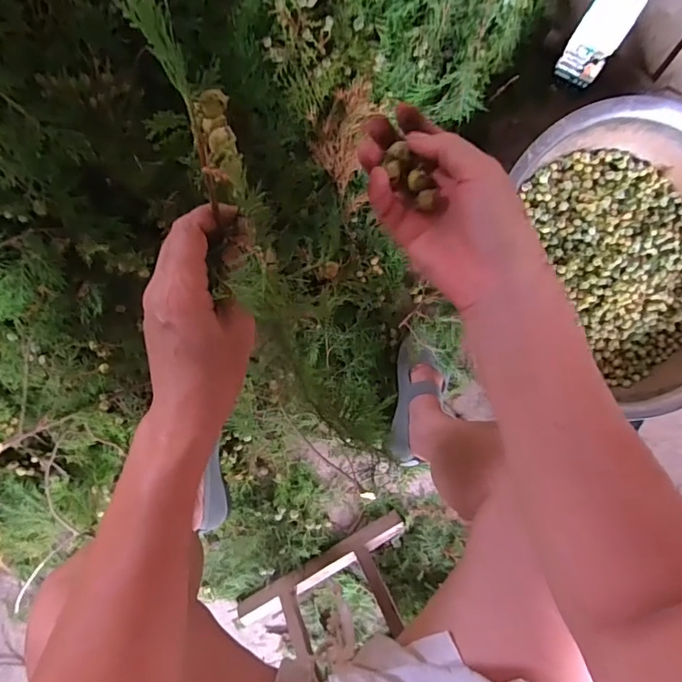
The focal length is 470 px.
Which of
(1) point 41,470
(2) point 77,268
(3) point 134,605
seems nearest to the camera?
(3) point 134,605

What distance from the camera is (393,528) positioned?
0.793 meters

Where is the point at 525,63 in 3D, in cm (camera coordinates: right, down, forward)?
(30.5, -45.9, 81.0)

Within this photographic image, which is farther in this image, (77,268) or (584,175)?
(584,175)

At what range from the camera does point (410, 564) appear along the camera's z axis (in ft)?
2.598

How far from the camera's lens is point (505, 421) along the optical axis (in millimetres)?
289

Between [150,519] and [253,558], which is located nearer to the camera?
[150,519]

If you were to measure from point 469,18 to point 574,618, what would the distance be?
69.0 centimetres

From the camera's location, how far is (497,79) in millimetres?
769

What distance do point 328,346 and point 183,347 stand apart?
0.500m

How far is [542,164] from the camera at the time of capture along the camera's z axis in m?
0.752

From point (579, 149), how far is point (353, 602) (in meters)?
0.829

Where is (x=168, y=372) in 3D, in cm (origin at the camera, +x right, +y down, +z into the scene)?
(-10.0, 1.9, 27.3)

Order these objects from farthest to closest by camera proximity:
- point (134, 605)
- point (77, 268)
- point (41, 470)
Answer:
point (41, 470) → point (77, 268) → point (134, 605)

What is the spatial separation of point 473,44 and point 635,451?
0.606 metres

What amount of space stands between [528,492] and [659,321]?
0.630 metres

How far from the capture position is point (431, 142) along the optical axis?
287 mm

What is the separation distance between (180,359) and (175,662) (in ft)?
0.614

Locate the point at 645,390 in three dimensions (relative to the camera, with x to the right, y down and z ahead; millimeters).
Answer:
(489, 81, 762)

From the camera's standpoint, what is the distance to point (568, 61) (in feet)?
2.573

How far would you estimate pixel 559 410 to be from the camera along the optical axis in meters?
0.268

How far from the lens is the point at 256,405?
2.433ft

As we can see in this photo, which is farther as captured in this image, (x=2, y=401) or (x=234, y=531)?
(x=234, y=531)
